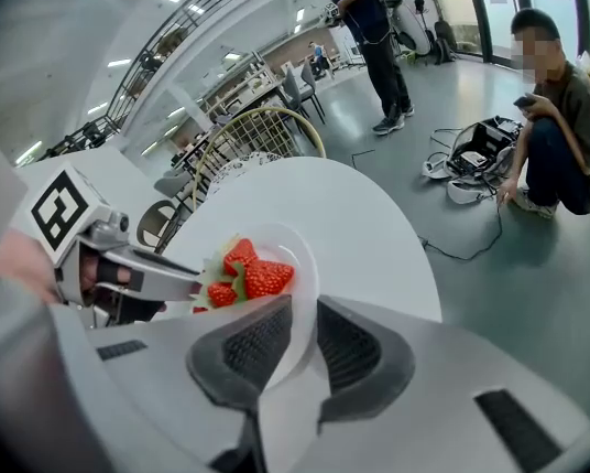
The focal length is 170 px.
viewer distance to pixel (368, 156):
1102 mm.
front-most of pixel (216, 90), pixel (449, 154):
Pixel (449, 154).
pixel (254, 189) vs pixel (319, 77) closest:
Pixel (254, 189).
